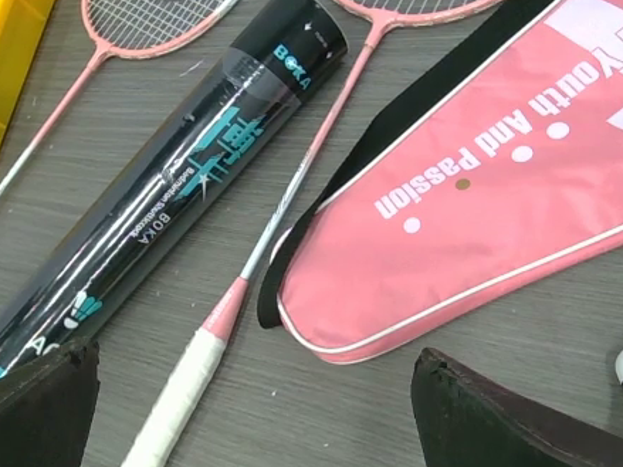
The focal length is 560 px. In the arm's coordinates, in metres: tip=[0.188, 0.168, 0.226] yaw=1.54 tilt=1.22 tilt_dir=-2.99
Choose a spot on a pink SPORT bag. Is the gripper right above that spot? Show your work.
Pink SPORT bag: pixel (554, 144)
Where the gripper would land: (410, 419)
Gap right in the picture ~ 0.098 m
Gap up in the picture ~ 0.155 m
Picture right, in the arm's axes = (cos(yaw), sin(yaw)) = (cos(1.54), sin(1.54)) = (0.031, 1.000)
Picture up, in the arm's axes = (-sin(yaw), cos(yaw)) = (-1.000, 0.031)
Move = gap right * picture right + gap up * picture up = 0.098 * (0.031, 1.000) + 0.155 * (-1.000, 0.031) = (-0.152, 0.103) m
New position = tip + move = (0.188, 0.168) + (-0.152, 0.103) = (0.036, 0.271) m
Distance to move = sqrt((-0.152)**2 + 0.103**2) = 0.184 m
Lined up (within 0.02 m)? 0.184 >= 0.02, so no
